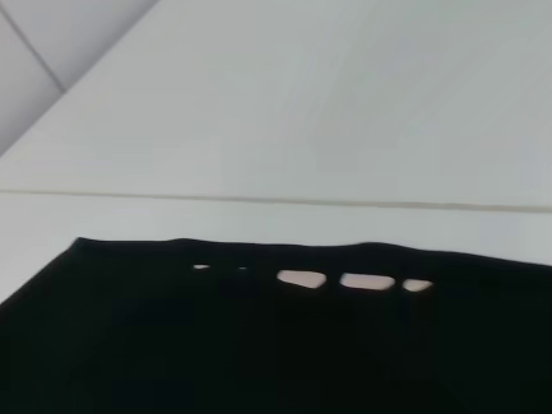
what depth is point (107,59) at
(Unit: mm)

Approximately 978 millimeters.

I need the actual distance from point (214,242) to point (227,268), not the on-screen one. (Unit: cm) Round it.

Approximately 4 centimeters.

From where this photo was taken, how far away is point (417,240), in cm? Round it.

Approximately 45 centimeters.

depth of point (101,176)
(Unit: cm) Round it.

Approximately 72 centimeters.

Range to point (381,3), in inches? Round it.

Approximately 28 inches.

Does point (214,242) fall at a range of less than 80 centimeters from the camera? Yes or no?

Yes.

